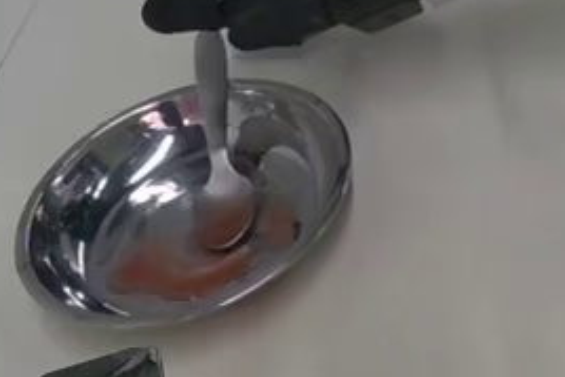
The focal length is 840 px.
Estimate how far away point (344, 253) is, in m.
0.32
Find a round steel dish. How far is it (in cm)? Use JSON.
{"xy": [110, 253], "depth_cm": 34.2}
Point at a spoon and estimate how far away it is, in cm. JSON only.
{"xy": [228, 205], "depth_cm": 34.6}
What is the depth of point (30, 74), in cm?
47.7
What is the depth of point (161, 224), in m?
0.35
